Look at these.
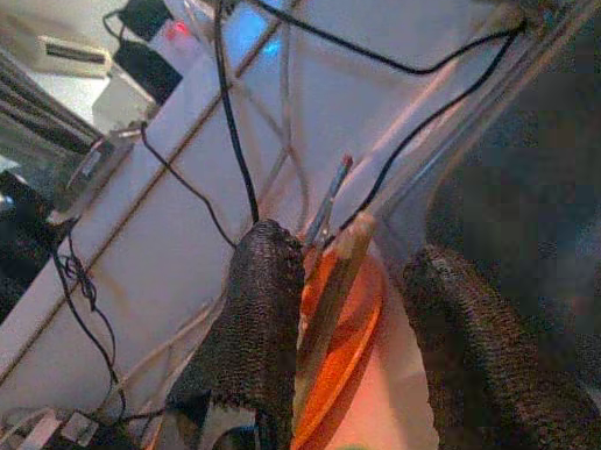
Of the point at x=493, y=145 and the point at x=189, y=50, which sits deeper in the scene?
point at x=189, y=50

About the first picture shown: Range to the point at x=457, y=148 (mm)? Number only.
428

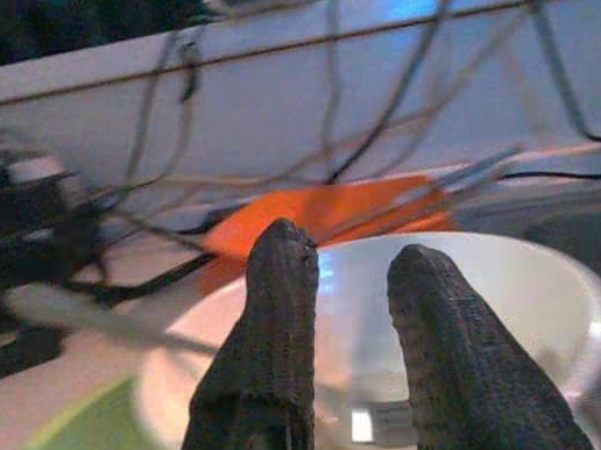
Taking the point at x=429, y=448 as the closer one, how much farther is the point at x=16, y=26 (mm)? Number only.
516

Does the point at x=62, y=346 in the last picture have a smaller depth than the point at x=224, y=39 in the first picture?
yes

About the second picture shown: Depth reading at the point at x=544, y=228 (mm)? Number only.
443

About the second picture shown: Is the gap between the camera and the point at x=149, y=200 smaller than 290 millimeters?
no

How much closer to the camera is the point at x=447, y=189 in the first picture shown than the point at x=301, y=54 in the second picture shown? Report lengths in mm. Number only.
109

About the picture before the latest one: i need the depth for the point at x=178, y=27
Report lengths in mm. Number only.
521

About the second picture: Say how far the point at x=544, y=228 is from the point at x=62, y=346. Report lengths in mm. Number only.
435

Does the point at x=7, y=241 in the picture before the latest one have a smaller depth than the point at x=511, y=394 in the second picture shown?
no

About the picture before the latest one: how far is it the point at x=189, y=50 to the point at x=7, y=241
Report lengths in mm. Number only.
333

